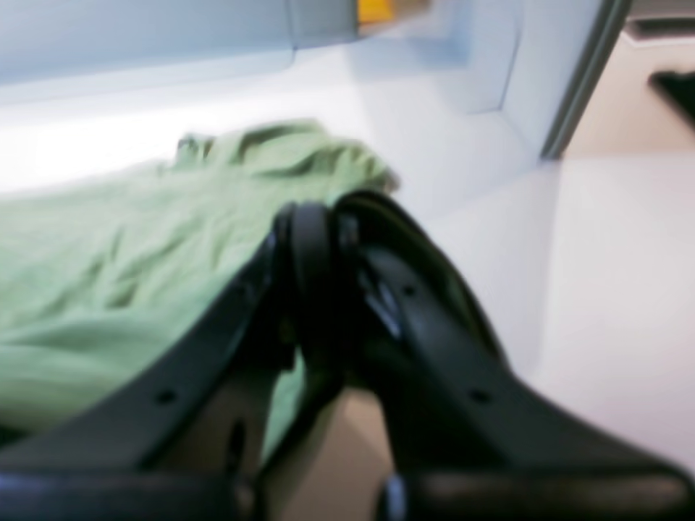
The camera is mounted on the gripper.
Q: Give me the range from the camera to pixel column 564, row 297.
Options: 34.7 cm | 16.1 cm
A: 34.7 cm
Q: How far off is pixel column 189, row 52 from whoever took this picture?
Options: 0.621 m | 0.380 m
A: 0.621 m
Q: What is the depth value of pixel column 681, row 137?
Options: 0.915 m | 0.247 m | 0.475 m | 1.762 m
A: 0.475 m
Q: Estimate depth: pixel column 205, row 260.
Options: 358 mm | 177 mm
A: 358 mm
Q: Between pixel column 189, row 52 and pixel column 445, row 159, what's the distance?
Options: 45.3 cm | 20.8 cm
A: 45.3 cm
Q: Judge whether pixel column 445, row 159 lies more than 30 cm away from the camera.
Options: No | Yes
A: Yes
